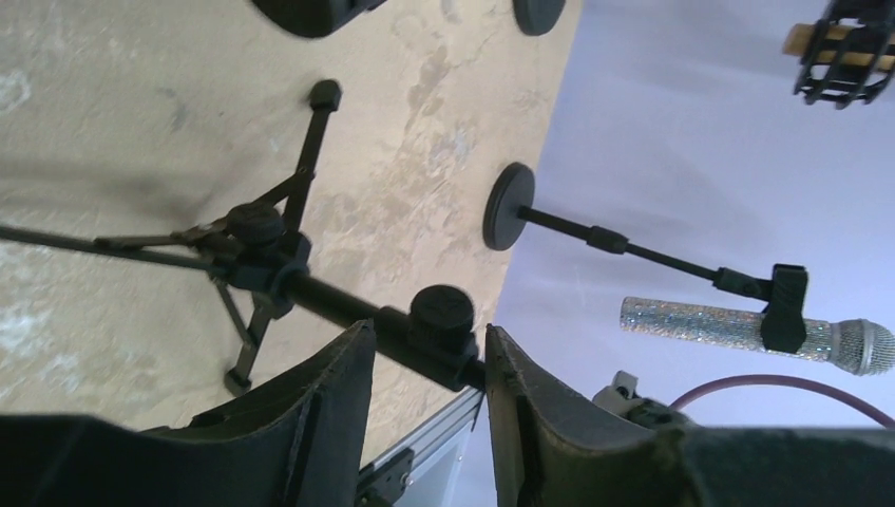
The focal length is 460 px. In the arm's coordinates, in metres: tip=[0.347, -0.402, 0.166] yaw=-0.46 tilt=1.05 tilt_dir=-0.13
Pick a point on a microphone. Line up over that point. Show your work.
Microphone: pixel (853, 343)
Going straight down, the gripper lands at: (428, 331)
Error right in the image ≈ 0.344 m
Error up in the image ≈ -0.169 m
Image right, in the arm's axes = (cos(yaw), sin(yaw)) = (cos(-0.46), sin(-0.46)) = (0.896, -0.444)
Image up, in the arm's axes = (-sin(yaw), cos(yaw)) = (0.444, 0.896)
Move = error right × image right + error up × image up = 0.344 × (0.896, -0.444) + (-0.169) × (0.444, 0.896) = (0.233, -0.304) m
New position = tip + move = (0.347, -0.402) + (0.233, -0.304) = (0.580, -0.706) m
Length of the move = √(0.233² + (-0.304)²) = 0.383 m
Lined up already (within 0.02 m)? 0.383 ≥ 0.02, so no
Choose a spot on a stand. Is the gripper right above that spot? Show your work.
Stand: pixel (511, 211)
Going straight down, the gripper lands at: (428, 331)
Error right in the image ≈ 0.364 m
Error up in the image ≈ -0.140 m (measured in the arm's xy plane; from this camera angle, the point appears above the landing spot)
Image right, in the arm's axes = (cos(yaw), sin(yaw)) = (cos(-0.46), sin(-0.46)) = (0.896, -0.444)
Image up, in the arm's axes = (-sin(yaw), cos(yaw)) = (0.444, 0.896)
Move = error right × image right + error up × image up = 0.364 × (0.896, -0.444) + (-0.140) × (0.444, 0.896) = (0.264, -0.287) m
New position = tip + move = (0.347, -0.402) + (0.264, -0.287) = (0.611, -0.689) m
Length of the move = √(0.264² + (-0.287)²) = 0.390 m
Lined up (within 0.02 m)? 0.390 ≥ 0.02, so no
